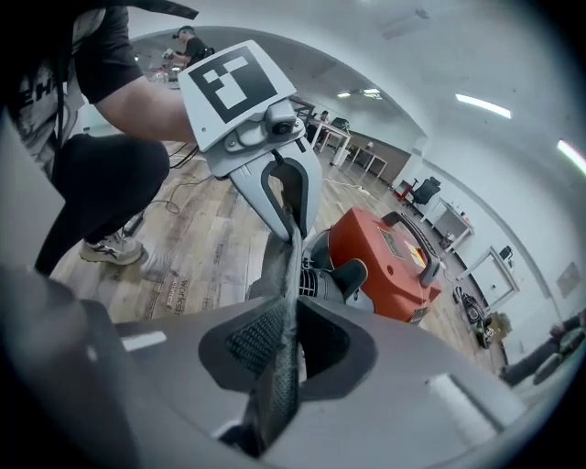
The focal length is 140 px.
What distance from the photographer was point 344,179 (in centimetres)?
225.4

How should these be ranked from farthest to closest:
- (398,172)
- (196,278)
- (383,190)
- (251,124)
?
(398,172)
(383,190)
(196,278)
(251,124)

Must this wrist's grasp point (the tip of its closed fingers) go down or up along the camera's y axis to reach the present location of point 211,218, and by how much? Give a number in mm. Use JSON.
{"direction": "up", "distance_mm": 113}

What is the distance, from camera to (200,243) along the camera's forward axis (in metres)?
0.540

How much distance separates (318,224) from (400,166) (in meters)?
5.303

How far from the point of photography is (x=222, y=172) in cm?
11.6

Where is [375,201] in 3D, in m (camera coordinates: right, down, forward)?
(1.339, -0.453, 2.011)

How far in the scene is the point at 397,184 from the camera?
404.2cm

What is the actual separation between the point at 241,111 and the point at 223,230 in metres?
0.619

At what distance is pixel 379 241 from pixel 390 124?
6640 mm

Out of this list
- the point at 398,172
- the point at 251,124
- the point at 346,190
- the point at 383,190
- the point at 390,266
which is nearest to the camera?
the point at 251,124

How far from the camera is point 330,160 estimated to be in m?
3.132

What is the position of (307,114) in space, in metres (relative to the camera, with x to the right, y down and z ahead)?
(0.347, -2.783, 2.735)

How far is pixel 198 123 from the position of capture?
0.320ft

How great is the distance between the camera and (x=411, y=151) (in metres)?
3.474

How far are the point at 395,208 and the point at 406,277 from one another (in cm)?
287.7

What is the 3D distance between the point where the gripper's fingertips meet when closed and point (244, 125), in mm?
155

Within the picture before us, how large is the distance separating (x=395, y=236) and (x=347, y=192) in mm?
1708

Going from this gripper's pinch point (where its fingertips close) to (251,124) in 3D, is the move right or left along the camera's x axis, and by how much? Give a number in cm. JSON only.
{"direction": "left", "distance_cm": 3.1}

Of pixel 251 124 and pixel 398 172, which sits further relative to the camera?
pixel 398 172

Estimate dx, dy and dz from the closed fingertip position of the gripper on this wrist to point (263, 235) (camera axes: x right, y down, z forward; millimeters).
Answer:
(-145, -23, 593)

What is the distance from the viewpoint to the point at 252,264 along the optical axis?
0.565m

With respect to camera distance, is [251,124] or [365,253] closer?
[251,124]

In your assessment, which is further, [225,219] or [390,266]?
[225,219]

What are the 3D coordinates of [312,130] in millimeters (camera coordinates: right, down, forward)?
(520, -2595, 3133)

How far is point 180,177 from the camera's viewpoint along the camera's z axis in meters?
0.814

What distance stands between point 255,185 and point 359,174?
403.3 centimetres
